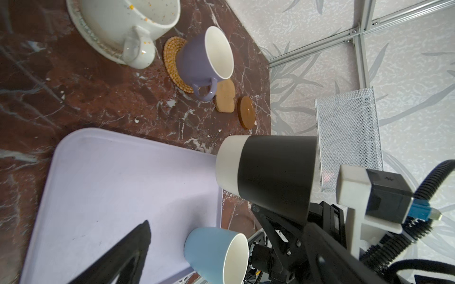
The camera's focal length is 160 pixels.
Q: Determine if the purple mug @ x=204, y=61 is positioned left of the end effector.
A: yes
Q: Along the approach vector, what's the offset from the TCP to the purple mug @ x=204, y=61?
A: about 24.5 centimeters
